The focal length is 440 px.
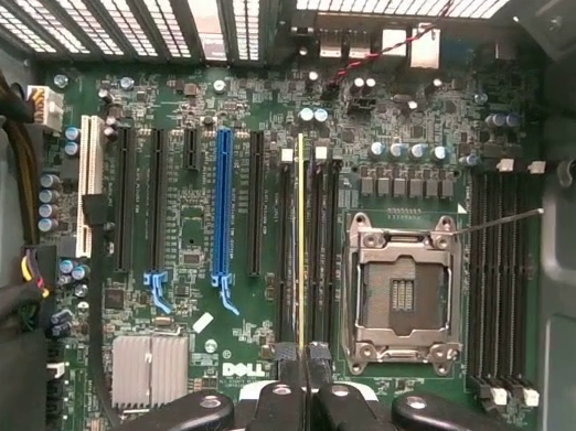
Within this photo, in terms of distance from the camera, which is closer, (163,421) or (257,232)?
(163,421)

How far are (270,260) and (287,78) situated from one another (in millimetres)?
118

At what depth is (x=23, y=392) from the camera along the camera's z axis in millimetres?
221

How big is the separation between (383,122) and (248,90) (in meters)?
0.089

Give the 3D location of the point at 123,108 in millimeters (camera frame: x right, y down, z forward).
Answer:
(-105, -68, 273)

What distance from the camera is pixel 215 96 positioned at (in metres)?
0.277

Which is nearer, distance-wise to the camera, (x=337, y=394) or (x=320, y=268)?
(x=337, y=394)

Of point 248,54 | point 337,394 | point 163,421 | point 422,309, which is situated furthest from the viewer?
point 422,309

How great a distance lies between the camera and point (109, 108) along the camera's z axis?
27.1cm

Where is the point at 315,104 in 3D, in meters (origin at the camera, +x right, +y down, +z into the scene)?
(0.017, -0.072, 0.281)

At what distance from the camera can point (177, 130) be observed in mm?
275

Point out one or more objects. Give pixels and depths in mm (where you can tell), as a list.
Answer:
- empty CPU socket (405, 291): 280 mm
- ram (301, 230)

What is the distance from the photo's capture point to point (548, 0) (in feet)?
0.707

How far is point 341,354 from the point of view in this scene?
0.278 metres

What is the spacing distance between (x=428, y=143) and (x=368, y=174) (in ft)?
0.148

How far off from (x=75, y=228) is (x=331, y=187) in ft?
0.538

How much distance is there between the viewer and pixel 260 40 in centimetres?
23.7

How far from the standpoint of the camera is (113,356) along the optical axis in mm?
259
